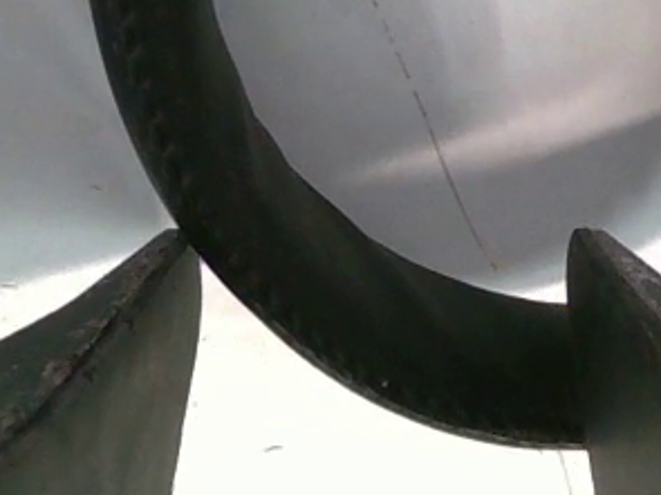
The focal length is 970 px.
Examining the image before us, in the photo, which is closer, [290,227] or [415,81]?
[290,227]

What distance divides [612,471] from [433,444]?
70 millimetres

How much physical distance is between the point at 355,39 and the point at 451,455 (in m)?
0.084

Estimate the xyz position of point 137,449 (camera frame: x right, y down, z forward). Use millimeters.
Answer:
(-22, 23, 116)

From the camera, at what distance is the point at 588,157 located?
175 millimetres

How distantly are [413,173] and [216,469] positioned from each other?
0.063 metres

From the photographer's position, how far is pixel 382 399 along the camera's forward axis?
0.141 metres

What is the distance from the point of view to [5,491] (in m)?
0.078

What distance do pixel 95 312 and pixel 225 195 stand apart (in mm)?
25

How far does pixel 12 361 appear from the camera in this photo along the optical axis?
95mm

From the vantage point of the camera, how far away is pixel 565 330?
6.09 inches

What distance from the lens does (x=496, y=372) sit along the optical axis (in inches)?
5.73

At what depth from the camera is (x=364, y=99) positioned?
6.28 inches

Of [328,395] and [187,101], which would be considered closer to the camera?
[187,101]

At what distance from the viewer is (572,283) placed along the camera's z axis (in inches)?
5.66

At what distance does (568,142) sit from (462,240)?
0.026 m

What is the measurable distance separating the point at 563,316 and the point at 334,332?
1.69 inches

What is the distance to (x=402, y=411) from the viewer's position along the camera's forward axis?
14.2 cm

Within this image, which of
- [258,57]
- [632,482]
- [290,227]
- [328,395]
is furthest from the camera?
[328,395]

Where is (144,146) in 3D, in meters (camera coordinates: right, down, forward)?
(-0.023, -0.013, 0.124)

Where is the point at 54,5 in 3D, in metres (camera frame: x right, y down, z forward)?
(-0.040, -0.036, 0.142)

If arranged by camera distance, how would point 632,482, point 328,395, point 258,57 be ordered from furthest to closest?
point 328,395 → point 258,57 → point 632,482
